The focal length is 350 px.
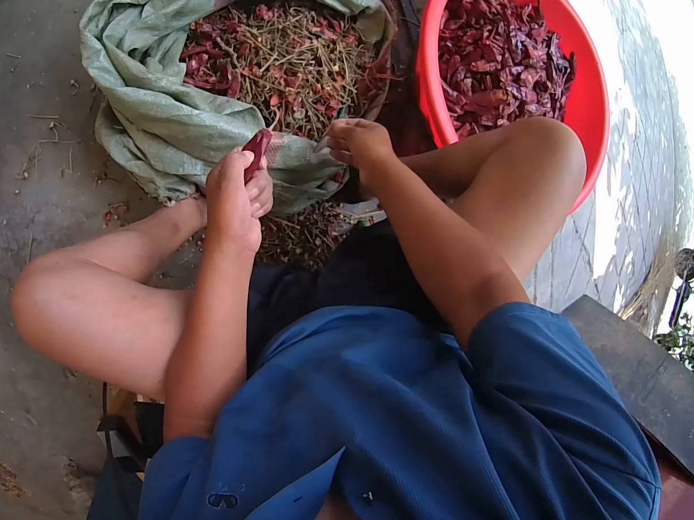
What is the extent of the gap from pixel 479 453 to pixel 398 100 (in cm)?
75.8

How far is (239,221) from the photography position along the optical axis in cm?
34.5

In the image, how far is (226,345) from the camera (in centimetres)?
36.0

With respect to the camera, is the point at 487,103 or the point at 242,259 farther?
the point at 487,103

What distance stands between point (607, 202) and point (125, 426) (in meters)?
1.906

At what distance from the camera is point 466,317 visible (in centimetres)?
35.2

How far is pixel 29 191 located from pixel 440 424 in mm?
948

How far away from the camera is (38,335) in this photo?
262 mm

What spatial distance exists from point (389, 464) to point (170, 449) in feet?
0.814

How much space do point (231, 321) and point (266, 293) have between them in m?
0.116

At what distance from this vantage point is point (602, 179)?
121.0 centimetres

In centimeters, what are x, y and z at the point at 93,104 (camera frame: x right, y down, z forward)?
(-55.4, -35.3, 56.8)

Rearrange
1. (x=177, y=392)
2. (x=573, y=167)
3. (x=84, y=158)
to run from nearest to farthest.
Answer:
(x=177, y=392) → (x=573, y=167) → (x=84, y=158)

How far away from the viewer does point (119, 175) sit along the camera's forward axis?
0.637 meters

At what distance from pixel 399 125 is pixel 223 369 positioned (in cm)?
67.5

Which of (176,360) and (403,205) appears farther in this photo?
(403,205)

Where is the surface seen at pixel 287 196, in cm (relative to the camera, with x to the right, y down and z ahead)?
(-10.9, -11.7, 63.0)

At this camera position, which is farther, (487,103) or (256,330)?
(487,103)

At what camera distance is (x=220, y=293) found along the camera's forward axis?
1.143ft

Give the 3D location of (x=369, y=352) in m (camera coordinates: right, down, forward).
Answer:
(0.023, 0.090, 0.331)

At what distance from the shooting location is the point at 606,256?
1390 millimetres

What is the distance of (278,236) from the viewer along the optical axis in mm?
773

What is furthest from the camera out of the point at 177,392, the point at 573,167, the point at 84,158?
the point at 84,158
